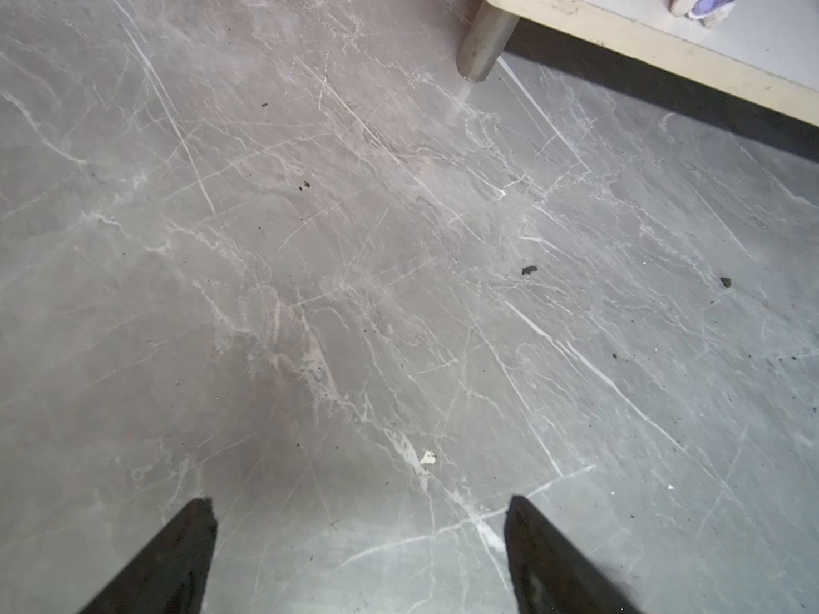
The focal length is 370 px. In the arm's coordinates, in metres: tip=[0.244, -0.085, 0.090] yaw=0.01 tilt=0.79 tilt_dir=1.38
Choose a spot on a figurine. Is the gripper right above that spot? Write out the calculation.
Figurine: at (704, 3)
Where the gripper would land: (319, 482)
Offset right in the image ~ 0.184 m
Offset up in the image ~ 0.217 m
Image right, in the arm's axes = (cos(yaw), sin(yaw)) = (cos(0.01), sin(0.01)) = (1.000, 0.010)
Image up, in the arm's axes = (-sin(yaw), cos(yaw)) = (-0.010, 1.000)
Move = offset right * image right + offset up * image up = 0.184 * (1.000, 0.010) + 0.217 * (-0.010, 1.000) = (0.182, 0.219) m
Goal = tip + move = (0.244, -0.085) + (0.182, 0.219) = (0.426, 0.134) m
Distance to move = sqrt(0.182**2 + 0.219**2) = 0.285 m
Lined up (within 0.02 m)? 0.285 >= 0.02, so no
